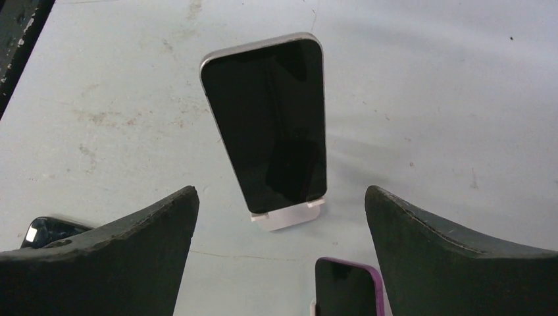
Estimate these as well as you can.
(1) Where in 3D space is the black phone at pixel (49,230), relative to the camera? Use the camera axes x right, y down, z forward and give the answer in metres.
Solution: (-0.238, 0.073, 0.287)
